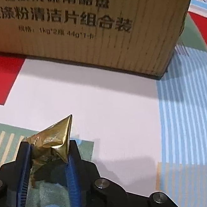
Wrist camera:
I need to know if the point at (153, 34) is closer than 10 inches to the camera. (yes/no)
yes
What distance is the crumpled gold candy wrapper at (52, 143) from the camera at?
4.0 inches
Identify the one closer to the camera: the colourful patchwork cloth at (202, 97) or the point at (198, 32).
the colourful patchwork cloth at (202, 97)
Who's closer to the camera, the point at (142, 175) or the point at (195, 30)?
the point at (142, 175)
